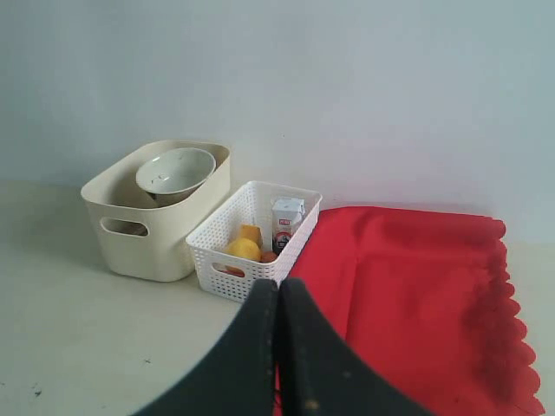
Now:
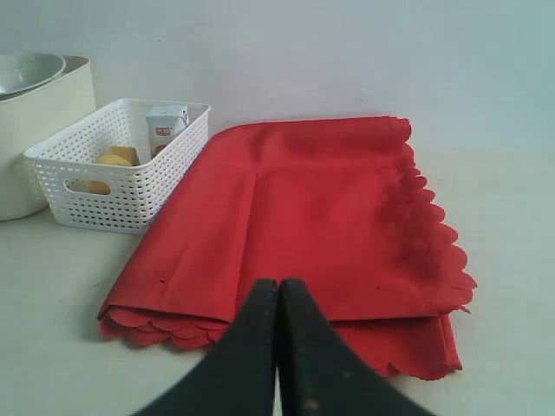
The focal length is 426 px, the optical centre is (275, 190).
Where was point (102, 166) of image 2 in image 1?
[241, 260]
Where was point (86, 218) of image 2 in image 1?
[223, 290]
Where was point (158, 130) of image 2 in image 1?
[280, 221]
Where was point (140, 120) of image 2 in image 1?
[263, 200]
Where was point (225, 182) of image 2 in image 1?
[331, 267]
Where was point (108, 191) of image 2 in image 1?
[243, 275]
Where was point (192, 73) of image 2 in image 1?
[308, 161]
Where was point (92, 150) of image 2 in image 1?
[228, 229]
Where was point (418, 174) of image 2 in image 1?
[507, 279]
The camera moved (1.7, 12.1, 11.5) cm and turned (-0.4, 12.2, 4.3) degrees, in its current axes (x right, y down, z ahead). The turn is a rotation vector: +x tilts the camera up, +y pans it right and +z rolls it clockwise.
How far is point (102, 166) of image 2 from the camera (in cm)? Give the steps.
Match in image 1: (241, 260)
Lens distortion: small
Corrected for the turn = (241, 260) rotated by (0.4, -12.2, -4.3) degrees = (152, 266)
Shift in y = 266 - 166 = 100 px
Pixels from centre = 266 - 190 = 76 px
Depth = (focal length * move down - pixels from centre * move ahead) / shift = (426 * 12.1 - 76 * 11.5) / 100 = (5154.6 - 874) / 100 = 4280.6 / 100 = 42.8 cm
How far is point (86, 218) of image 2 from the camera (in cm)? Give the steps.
Match in image 1: (223, 290)
Lens distortion: small
Corrected for the turn = (223, 290) rotated by (0.4, -12.2, -4.3) degrees = (135, 299)
Shift in y = 299 - 218 = 81 px
Pixels from centre = 299 - 190 = 109 px
Depth = (focal length * move down - pixels from centre * move ahead) / shift = (426 * 12.1 - 109 * 11.5) / 81 = (5154.6 - 1253.5) / 81 = 3901.1 / 81 = 48.2 cm
